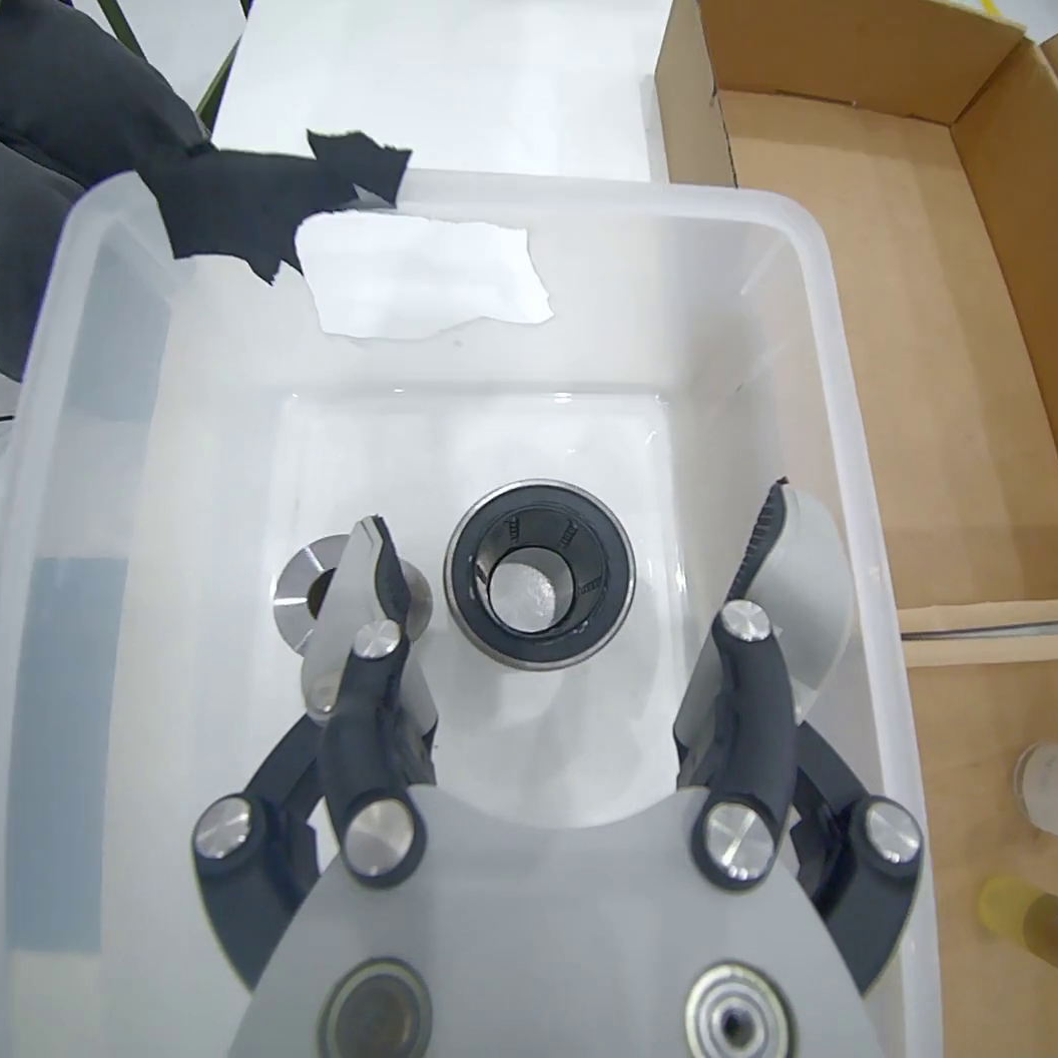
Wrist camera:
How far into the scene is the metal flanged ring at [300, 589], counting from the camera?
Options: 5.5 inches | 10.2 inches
5.5 inches
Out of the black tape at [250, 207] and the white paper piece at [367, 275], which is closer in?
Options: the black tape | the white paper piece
the black tape
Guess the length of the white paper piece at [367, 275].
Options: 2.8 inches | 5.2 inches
2.8 inches
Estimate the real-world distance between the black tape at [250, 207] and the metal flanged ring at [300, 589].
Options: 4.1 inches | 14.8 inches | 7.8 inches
4.1 inches
